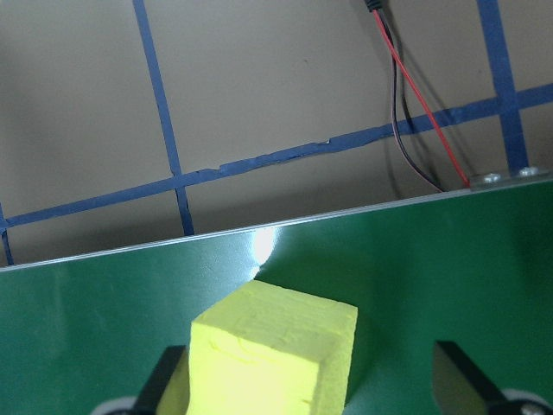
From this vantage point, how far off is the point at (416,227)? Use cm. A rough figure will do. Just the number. 19
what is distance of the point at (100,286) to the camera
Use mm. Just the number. 278
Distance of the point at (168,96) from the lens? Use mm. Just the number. 321
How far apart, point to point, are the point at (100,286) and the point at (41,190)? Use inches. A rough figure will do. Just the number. 7
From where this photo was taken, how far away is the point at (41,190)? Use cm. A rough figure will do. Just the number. 40
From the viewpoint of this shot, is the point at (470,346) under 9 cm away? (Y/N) N
